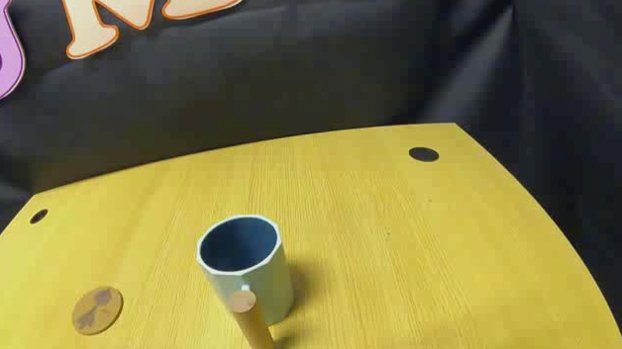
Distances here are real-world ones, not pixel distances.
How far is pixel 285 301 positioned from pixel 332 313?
0.05 metres

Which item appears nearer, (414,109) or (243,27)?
(243,27)

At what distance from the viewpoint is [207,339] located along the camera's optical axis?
0.27 m

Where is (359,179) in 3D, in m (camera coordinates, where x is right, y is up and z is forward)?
(0.075, -0.007, 0.496)

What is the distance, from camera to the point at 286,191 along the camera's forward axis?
0.49 meters

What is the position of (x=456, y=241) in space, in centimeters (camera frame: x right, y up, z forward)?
(17.9, -8.3, 35.1)

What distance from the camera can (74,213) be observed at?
521mm

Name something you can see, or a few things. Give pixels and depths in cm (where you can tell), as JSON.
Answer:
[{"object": "cup", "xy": [246, 267]}, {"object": "coaster", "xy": [97, 309], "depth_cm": 29.7}, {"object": "desktop", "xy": [444, 274], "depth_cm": 31.0}]

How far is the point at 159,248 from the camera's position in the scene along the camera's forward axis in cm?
39.9

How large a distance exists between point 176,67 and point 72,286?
0.49 m

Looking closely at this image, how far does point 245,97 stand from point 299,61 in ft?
0.45

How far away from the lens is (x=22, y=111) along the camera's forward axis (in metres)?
0.49

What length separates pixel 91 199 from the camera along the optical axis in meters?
0.56

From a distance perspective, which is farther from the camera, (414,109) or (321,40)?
(414,109)

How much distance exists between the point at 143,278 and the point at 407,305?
0.33 m

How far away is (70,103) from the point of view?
0.54 meters

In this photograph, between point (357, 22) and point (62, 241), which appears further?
point (357, 22)

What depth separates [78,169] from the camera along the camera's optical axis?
630 millimetres
